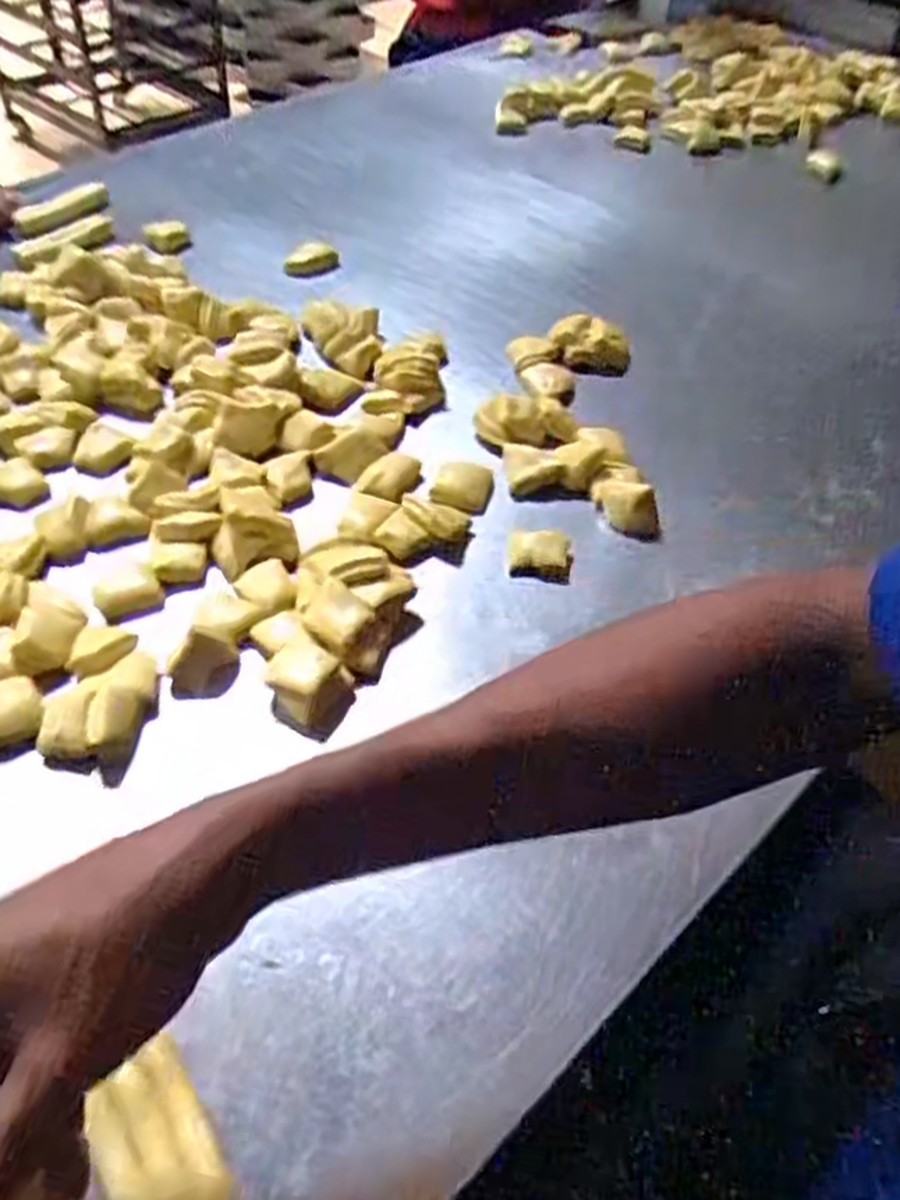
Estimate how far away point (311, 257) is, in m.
0.888
